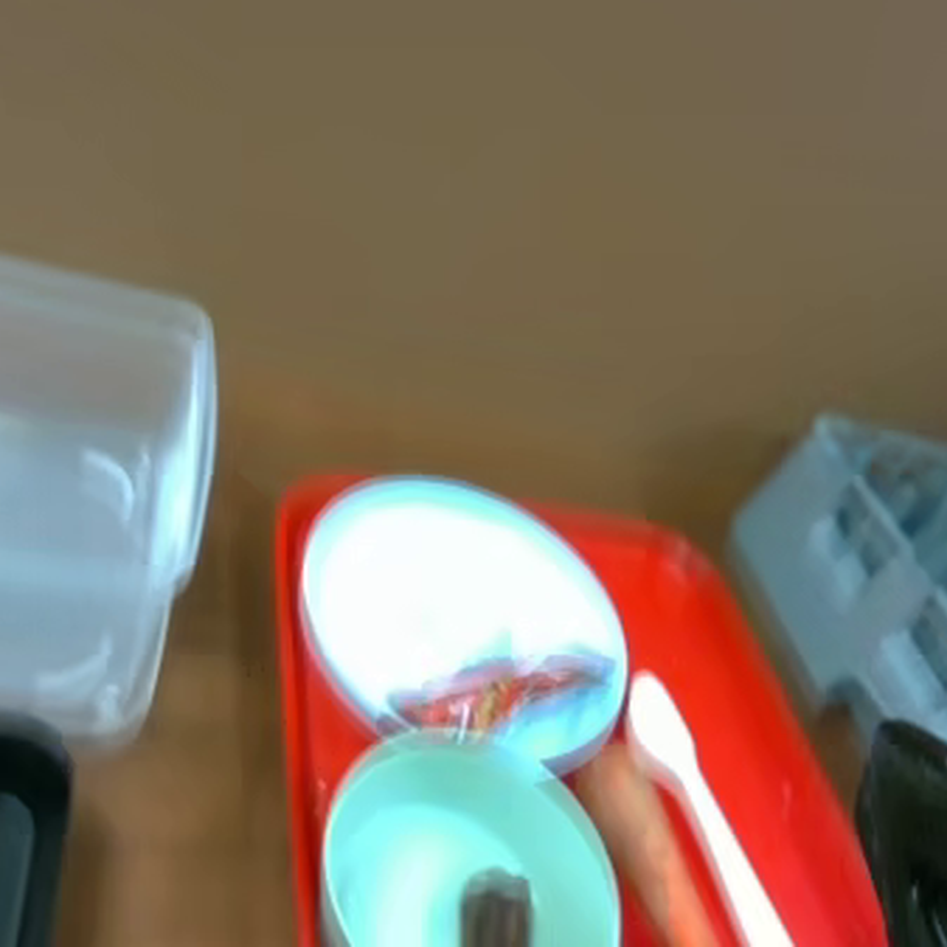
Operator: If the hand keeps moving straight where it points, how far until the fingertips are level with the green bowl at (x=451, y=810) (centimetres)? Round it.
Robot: 22 centimetres
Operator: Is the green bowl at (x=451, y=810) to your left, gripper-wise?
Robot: nope
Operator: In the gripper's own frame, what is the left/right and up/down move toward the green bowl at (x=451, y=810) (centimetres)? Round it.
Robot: 1 centimetre to the right / 25 centimetres down
